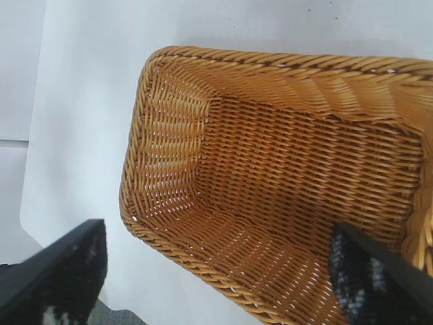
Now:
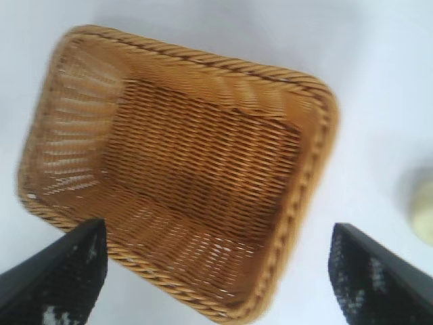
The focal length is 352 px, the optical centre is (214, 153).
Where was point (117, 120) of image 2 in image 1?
[206, 140]
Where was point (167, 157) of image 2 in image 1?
[260, 175]
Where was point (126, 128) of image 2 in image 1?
[216, 147]
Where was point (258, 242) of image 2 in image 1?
hidden
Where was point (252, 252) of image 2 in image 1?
hidden
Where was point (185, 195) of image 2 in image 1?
[283, 217]
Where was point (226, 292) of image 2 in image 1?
out of view
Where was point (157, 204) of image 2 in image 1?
[253, 227]
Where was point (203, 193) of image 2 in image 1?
[303, 214]
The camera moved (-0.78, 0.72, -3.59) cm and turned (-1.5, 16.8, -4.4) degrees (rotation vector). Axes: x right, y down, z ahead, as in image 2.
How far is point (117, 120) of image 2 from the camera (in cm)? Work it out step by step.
In image 1: (206, 140)
Lens distortion: small
Corrected for the turn = (206, 140) rotated by (1.5, -16.8, 4.4) degrees = (100, 125)
Parallax in x = 100 − 117 = -17 px
Pixels from centre = 100 − 214 = -114 px
Depth = (focal length × move right − pixels from centre × move ahead) ÷ parallax = (352 × (-0.78) − (-114) × (-3.59)) ÷ (-17) = (-274.56 − 409.26) ÷ (-17) = -683.82 ÷ (-17) = 40.2 cm
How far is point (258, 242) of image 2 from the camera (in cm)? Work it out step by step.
In image 1: hidden, so can't triangulate
Estimated depth ≈ 32.9 cm
